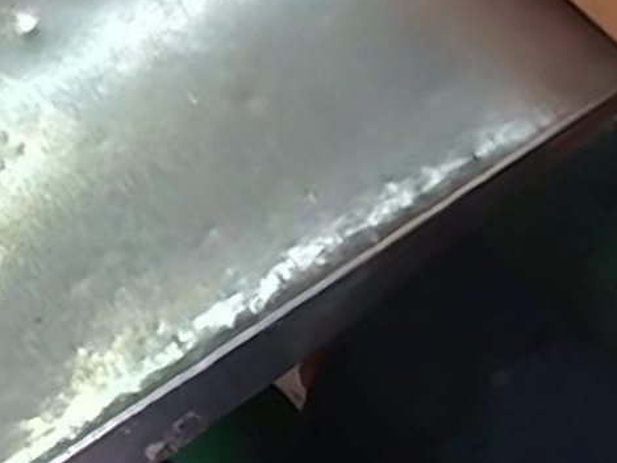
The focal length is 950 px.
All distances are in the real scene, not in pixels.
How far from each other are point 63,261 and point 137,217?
0.039 metres

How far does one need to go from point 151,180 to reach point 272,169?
0.057m

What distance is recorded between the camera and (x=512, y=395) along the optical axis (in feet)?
1.967

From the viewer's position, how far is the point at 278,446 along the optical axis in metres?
0.643

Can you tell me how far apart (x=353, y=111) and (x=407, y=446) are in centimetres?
25.5

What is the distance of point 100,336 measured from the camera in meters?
0.411

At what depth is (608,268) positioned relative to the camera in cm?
126.1

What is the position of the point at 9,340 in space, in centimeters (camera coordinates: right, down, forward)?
(-13.1, 4.7, 40.1)

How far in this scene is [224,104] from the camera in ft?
1.490

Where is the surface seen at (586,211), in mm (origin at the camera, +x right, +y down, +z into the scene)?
(312, -18, 1200)

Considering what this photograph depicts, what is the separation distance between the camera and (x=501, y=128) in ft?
1.526

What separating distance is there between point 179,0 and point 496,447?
330 mm

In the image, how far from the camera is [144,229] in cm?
42.9

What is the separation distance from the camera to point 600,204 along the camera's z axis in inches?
46.79

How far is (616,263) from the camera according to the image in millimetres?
1252

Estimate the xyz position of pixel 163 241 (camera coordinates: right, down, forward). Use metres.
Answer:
(-0.067, 0.004, 0.430)

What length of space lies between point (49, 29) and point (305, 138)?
0.130 meters

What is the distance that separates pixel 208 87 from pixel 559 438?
0.990 feet
